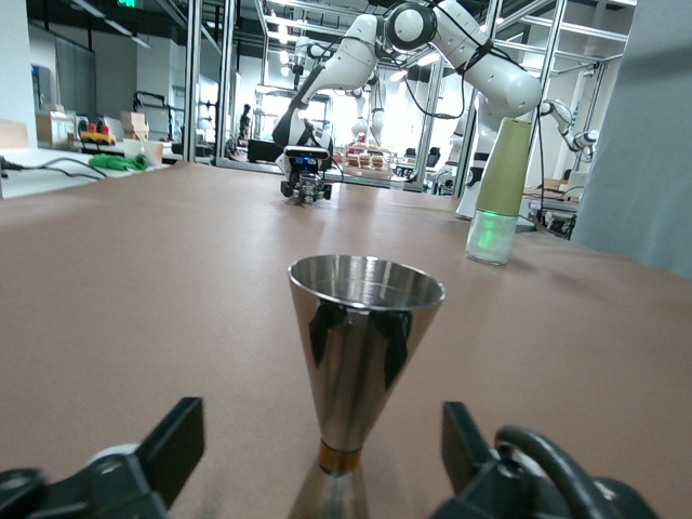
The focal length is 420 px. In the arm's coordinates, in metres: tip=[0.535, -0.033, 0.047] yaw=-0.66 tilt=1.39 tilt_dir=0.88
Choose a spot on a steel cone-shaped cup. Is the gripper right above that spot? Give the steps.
Steel cone-shaped cup: pixel (367, 346)
Where the gripper would land: (322, 422)
Gap right in the picture ~ 0.013 m
Gap up in the picture ~ 0.004 m
Picture right, in the arm's axes = (cos(yaw), sin(yaw)) = (cos(-0.66), sin(-0.66)) = (0.790, -0.613)
Picture up, in the arm's axes = (-sin(yaw), cos(yaw)) = (0.613, 0.790)
Move = gap right * picture right + gap up * picture up = 0.013 * (0.790, -0.613) + 0.004 * (0.613, 0.790) = (0.013, -0.005) m
Target = tip + move = (0.535, -0.033) + (0.013, -0.005) = (0.548, -0.038) m
Length of the move = sqrt(0.013**2 + (-0.005)**2) = 0.014 m
Lined up (within 0.02 m)? 0.014 < 0.02, so yes
